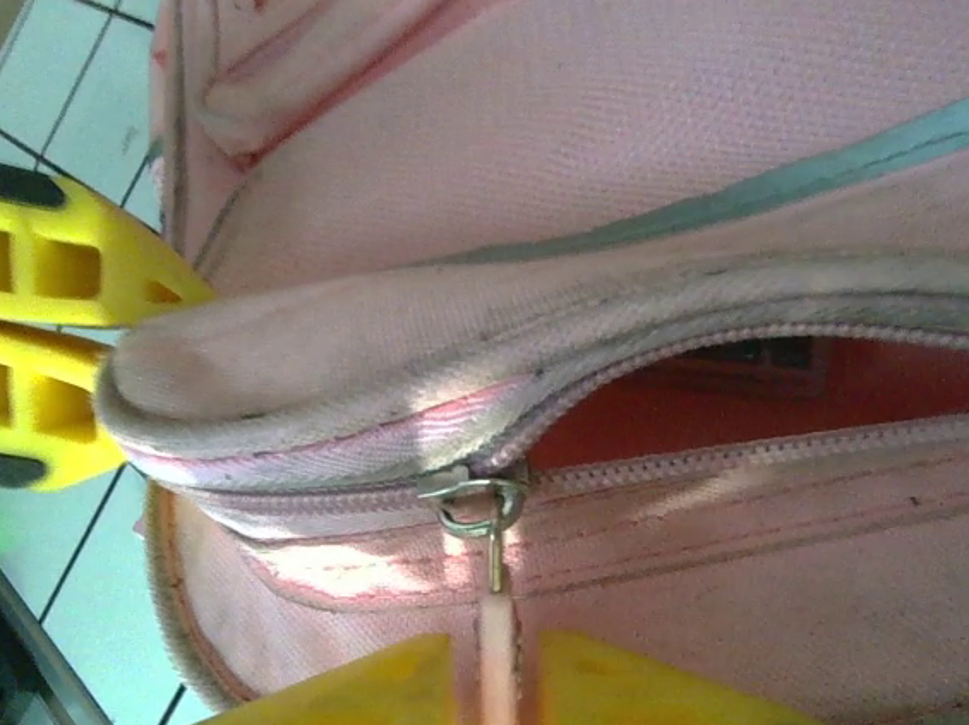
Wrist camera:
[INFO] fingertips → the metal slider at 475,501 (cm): 2
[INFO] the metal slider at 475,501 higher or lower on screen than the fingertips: higher
